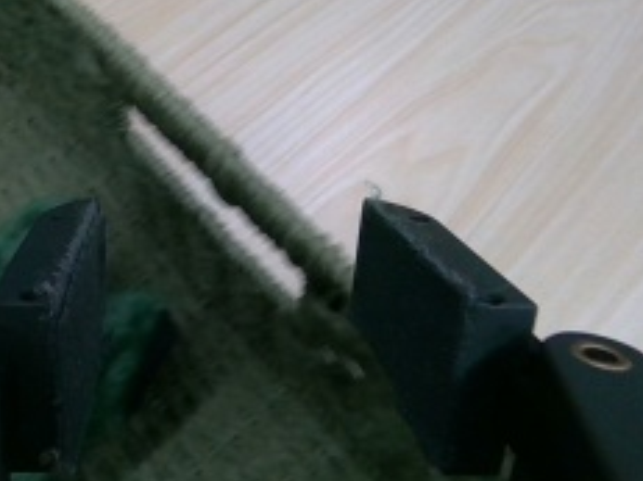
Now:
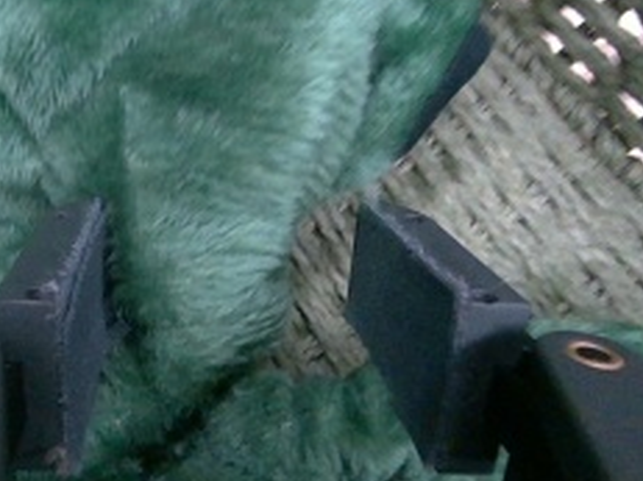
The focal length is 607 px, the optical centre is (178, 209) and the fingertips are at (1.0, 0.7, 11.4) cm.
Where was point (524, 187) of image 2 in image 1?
[238, 413]
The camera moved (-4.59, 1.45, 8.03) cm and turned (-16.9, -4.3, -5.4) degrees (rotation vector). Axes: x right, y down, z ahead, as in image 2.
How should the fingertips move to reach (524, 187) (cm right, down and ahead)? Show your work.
In image 1: (238, 413)
Lens distortion: small
Corrected for the turn = (238, 413) rotated by (16.9, 4.3, 5.4) degrees = (270, 234)
Disparity in x = 270 - 524 = -254 px
Pixels from centre = 270 - 178 = 92 px
Depth = (focal length × move right - pixels from centre × move ahead) / disparity = (607 × (-4.59) - 92 × 8.03) / (-254) = (-2786.13 - 738.76) / (-254) = -3524.89 / (-254) = 13.9 cm
Right of the camera = (x - centre x) × depth / focal length = (524 - 178) × 13.9 / 607 = 7.9 cm
Down from the camera = (y - centre y) × depth / focal length = (187 - 209) × 13.9 / 607 = -0.5 cm
From the fingertips = (right, down, depth) - fingertips = (7.9, -0.5, 13.9) - (1.0, 0.7, 11.4) = (6.9, -1.2, 2.5) cm
Between the fingers? no
